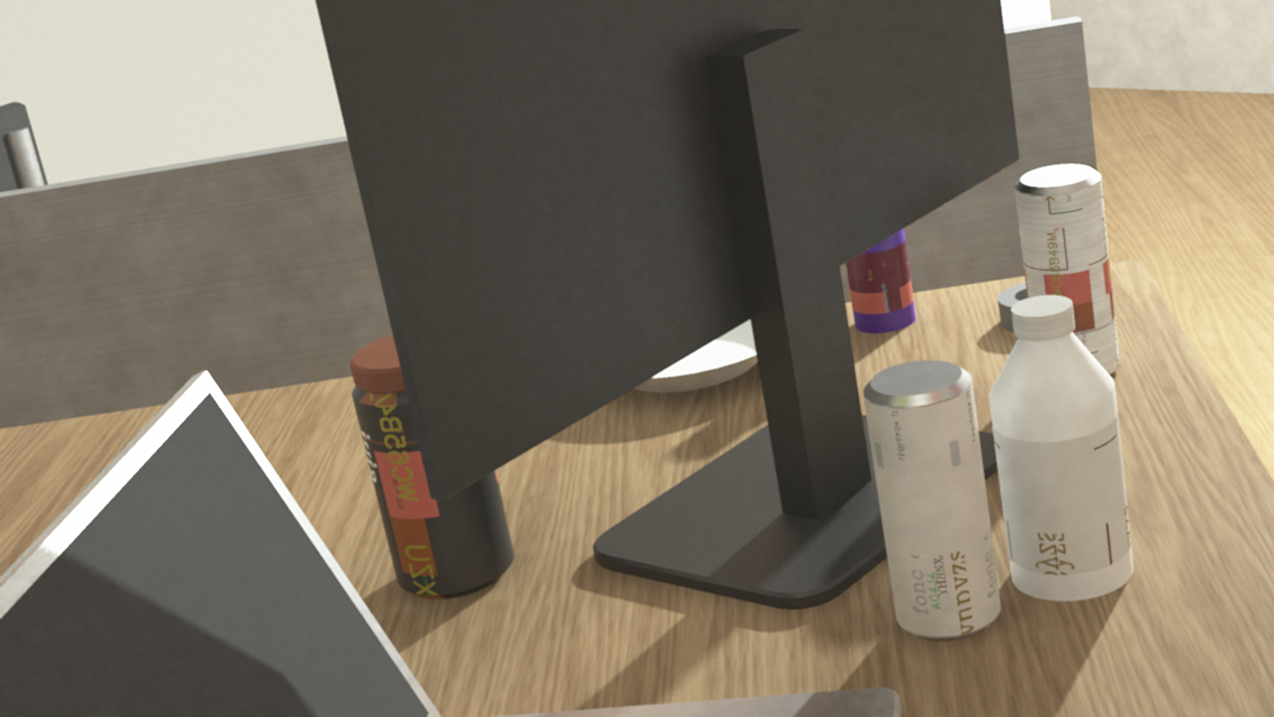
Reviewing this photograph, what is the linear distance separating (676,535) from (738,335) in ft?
1.110

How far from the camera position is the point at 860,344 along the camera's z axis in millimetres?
1416

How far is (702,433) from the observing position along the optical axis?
4.306 feet

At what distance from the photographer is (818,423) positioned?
1128 mm

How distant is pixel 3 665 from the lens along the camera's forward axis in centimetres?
72.5

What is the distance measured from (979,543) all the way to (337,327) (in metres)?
0.956

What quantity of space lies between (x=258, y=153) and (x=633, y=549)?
2.539 ft

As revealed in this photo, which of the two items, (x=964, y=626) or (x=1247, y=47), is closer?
(x=964, y=626)

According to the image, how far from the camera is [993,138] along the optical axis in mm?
1288

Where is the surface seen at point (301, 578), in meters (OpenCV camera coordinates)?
(-0.157, 0.103, 0.935)

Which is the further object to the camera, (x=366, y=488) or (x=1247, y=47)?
(x=1247, y=47)

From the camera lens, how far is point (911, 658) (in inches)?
39.05

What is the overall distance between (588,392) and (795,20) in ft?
0.840

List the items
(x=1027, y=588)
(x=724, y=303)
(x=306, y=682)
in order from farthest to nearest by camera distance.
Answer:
(x=724, y=303) → (x=1027, y=588) → (x=306, y=682)

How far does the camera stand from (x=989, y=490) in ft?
3.791

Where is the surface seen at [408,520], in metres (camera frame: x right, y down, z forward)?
(-0.129, 0.091, 1.128)

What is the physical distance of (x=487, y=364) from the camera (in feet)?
3.161

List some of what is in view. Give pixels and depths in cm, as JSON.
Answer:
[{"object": "can", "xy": [1070, 251], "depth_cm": 124.0}, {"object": "monitor", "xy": [661, 235], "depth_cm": 105.1}]
